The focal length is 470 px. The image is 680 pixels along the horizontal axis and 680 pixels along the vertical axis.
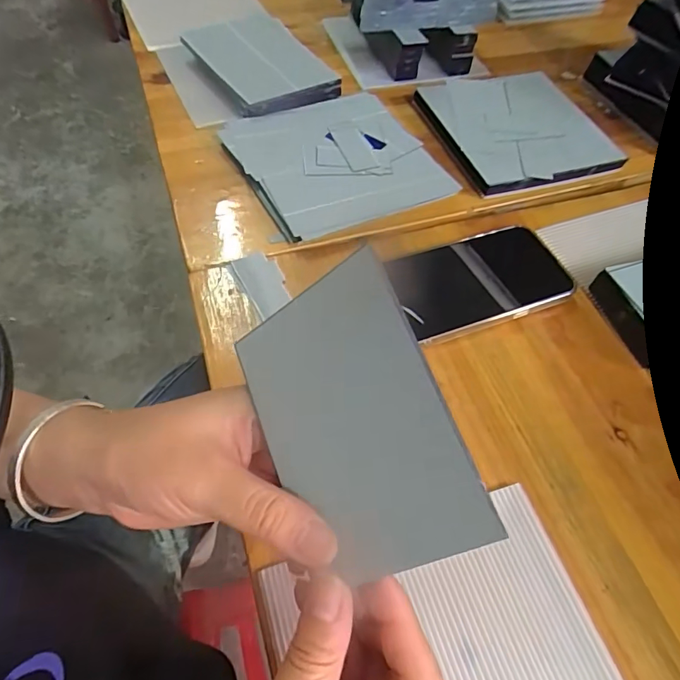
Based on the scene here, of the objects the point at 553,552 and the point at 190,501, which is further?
the point at 553,552

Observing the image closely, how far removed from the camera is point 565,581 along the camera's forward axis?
25.9 centimetres

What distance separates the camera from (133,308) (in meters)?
1.282

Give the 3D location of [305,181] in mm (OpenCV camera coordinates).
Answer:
(-30, -138, 406)

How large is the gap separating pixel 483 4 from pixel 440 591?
0.545 meters

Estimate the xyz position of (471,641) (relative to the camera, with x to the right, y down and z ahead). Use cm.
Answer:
(7.1, 16.3, 25.2)

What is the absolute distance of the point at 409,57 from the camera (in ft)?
1.616

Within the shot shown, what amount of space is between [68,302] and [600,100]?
129.4 cm

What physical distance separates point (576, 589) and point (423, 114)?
1.418 ft

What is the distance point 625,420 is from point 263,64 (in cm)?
45.8

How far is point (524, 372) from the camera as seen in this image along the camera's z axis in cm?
32.7

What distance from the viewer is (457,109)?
47.4cm

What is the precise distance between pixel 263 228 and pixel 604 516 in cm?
31.3

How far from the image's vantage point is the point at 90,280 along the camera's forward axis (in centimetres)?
134.3

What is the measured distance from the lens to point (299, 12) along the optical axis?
597 mm

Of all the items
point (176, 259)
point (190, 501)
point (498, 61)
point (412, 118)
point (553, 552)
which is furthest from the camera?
point (176, 259)

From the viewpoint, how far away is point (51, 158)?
1602 mm

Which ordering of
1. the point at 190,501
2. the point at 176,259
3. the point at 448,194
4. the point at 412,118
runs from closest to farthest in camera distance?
the point at 190,501 → the point at 448,194 → the point at 412,118 → the point at 176,259

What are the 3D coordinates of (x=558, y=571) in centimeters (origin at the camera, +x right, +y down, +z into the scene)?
(12.2, 12.9, 26.0)

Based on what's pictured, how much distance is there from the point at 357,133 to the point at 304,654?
0.415 metres

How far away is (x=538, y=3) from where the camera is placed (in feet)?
1.954

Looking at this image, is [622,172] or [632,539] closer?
[632,539]
